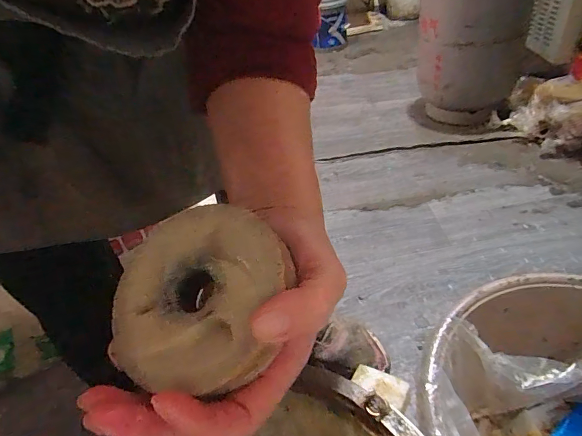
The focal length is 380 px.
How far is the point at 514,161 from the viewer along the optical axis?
1.007 meters

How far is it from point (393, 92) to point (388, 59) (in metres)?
0.346

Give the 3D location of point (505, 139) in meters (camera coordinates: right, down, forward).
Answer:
(0.640, -0.234, 1.090)

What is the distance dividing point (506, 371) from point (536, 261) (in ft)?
1.571

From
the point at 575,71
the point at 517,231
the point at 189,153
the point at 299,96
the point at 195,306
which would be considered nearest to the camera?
the point at 195,306

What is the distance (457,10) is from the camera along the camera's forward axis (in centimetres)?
100.9

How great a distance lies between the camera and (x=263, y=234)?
0.186m

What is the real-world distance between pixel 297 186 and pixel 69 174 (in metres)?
0.260

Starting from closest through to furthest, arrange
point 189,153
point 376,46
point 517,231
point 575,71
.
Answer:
point 189,153, point 517,231, point 575,71, point 376,46

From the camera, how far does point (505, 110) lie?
113.7 centimetres

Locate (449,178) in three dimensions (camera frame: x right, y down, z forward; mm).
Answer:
(425, -105, 987)

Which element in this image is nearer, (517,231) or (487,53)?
(517,231)

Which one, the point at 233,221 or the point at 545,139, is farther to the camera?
the point at 545,139

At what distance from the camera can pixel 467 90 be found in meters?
1.094

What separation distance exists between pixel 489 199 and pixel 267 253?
87.8cm

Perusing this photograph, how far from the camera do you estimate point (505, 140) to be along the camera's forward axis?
108.5cm

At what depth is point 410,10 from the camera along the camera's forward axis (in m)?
2.151

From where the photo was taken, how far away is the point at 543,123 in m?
1.053

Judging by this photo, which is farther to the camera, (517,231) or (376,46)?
(376,46)

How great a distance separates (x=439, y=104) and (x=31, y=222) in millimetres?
1101

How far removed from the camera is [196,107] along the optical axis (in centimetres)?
41.5

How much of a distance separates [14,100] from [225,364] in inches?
13.19

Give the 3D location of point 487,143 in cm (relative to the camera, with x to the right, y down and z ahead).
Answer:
(58.1, -22.2, 108.2)
